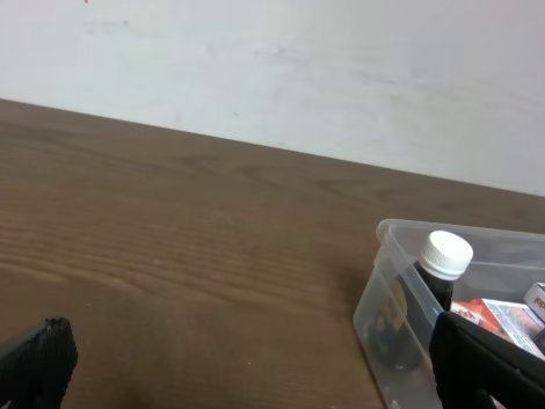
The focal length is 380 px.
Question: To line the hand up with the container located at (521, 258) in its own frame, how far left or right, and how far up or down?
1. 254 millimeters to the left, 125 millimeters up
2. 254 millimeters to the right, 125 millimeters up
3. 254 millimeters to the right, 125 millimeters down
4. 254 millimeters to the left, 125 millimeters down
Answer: 3

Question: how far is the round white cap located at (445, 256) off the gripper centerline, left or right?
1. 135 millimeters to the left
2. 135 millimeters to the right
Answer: 2

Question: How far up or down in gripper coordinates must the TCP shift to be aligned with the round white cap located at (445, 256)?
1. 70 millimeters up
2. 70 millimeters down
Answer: 2

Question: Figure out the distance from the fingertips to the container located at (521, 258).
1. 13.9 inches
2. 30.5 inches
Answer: 1

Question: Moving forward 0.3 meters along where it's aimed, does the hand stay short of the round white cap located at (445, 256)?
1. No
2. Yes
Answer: 1

